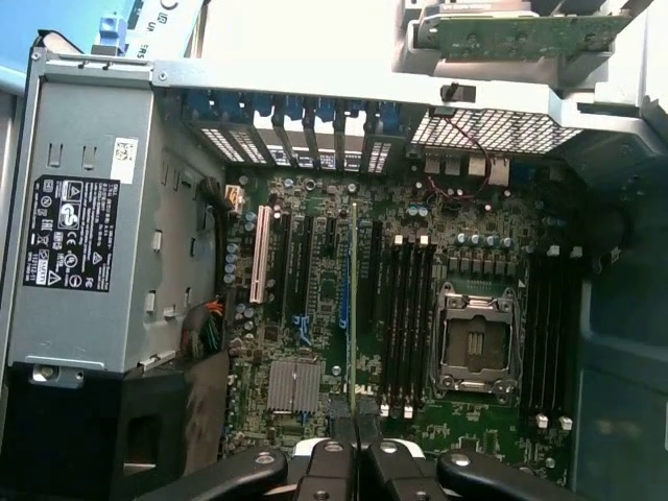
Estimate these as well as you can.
Range to the surface at [337, 213]? Give it in millimeters. A rough figure will do.
Estimated at 376 millimeters.
How far does the surface at [194, 364] sit from the surface at [341, 125]? Give it in millimeters. A rough figure will do.
It's about 189 millimeters.
How much further away from here is the surface at [194, 364] than the surface at [340, 423]? Give it in millimeters. A rough figure will do.
Looks like 160 millimeters.
the depth at the surface at [255, 318]? Give it in millimeters. A rough figure will do.
372 millimeters from the camera.
Is the surface at [214, 285] nearer to the camera than the surface at [341, 125], or the other way round?
The surface at [341, 125], I think.
Can you estimate how far the surface at [255, 318] is from the surface at [337, 213]? Give it in millimeters. A rough figure will do.
Around 121 millimeters.
How far away from the viewer does the surface at [325, 49] sit? Give it in millimeters. A rough figure will do.
Looks like 401 millimeters.
How far from the surface at [325, 49] is the surface at [214, 285]? Give it in millimeters. A rough figure will do.
Straight line: 251 millimeters.
